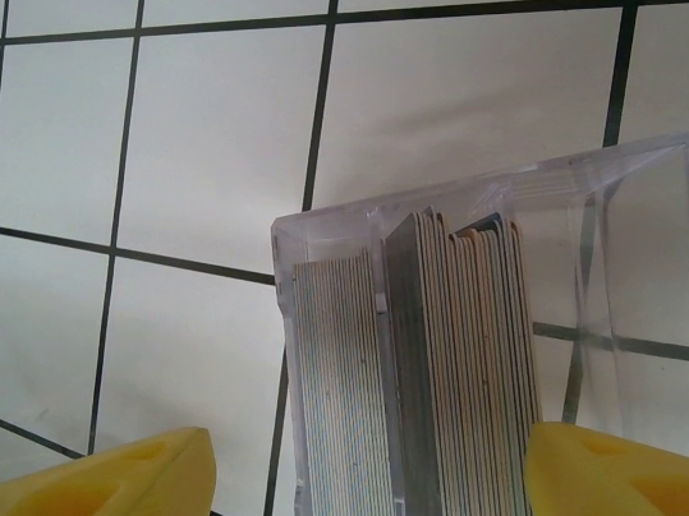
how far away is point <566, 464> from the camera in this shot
2.9 inches.
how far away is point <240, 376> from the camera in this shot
7.9 inches.
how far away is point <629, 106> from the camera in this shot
5.7 inches.
